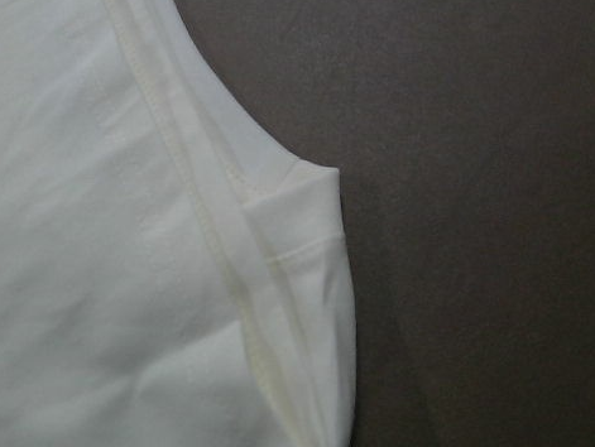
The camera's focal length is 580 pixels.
camera distance: the spot at pixel [77, 48] less than the spot at pixel [499, 312]? Format: JSON -> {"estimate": false}
Tell me the distance from the viewpoint to the spot at pixel [96, 205]. (in inches) Format: JSON -> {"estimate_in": 7.7}
Can you tell how far the spot at pixel [346, 283] is from the camera? (in inches) Format: JSON -> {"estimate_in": 7.0}
Depth reading at the spot at pixel [113, 404]? (in inches) Format: JSON -> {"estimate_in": 6.8}
Camera distance of the spot at pixel [95, 217]? (in inches) Format: JSON -> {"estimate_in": 7.6}
what is distance of the spot at pixel [118, 368] to the camera
(in inches) Format: JSON -> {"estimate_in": 6.9}
What's the as-the-crow-flies distance from the spot at pixel [77, 48] to the spot at pixel [113, 404]? (in inches) Format: JSON -> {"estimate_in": 5.3}
